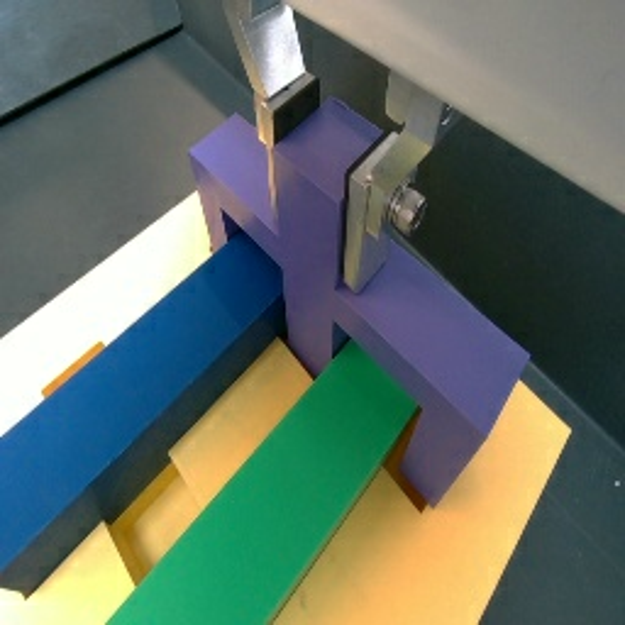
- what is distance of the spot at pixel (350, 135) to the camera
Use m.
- The camera is 0.129 metres from the spot at pixel (350, 135).
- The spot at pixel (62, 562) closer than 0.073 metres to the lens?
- No
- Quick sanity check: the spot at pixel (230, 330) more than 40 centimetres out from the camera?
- No
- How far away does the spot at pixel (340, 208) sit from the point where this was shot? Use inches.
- The depth is 4.6 inches.
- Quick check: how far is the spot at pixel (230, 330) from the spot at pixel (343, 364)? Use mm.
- It comes to 52 millimetres.
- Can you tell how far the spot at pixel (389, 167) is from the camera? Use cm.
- I'd estimate 10.7 centimetres.
